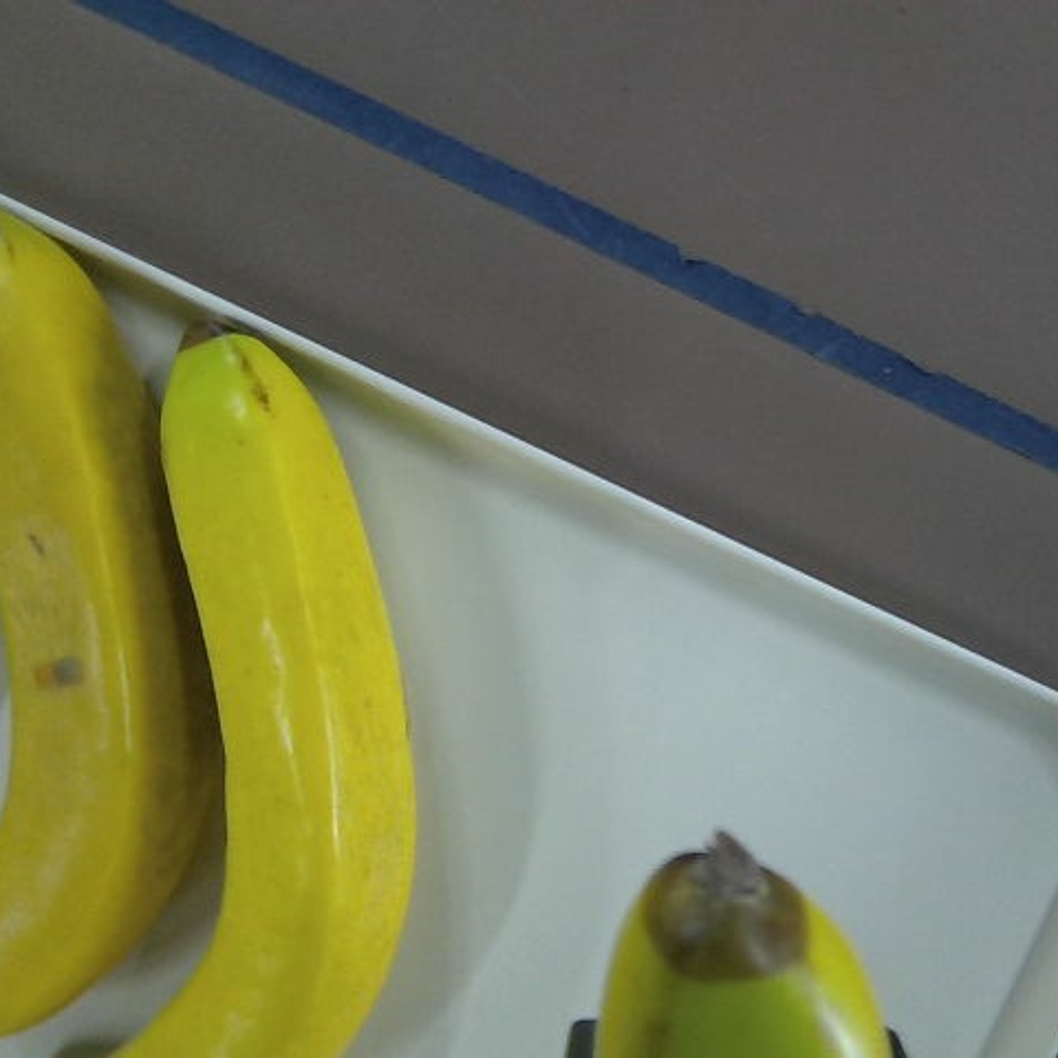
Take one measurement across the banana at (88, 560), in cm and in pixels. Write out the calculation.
Real span ≈ 15.8 cm
Edge pixels: (88, 281), (88, 986)
Span in the image = 986 - 281 = 705 px
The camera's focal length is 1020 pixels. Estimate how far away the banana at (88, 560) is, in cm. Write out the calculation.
Distance from the camera = focal length × real span / span in the image = 1020 × 15.8 / 705 = 22.9 cm
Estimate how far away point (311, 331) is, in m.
0.250
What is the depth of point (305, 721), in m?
0.215
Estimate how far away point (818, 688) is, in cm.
25.1
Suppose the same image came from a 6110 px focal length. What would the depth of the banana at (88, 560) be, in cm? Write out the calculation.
Distance from the camera = focal length × real span / span in the image = 6110 × 15.8 / 705 = 136.9 cm
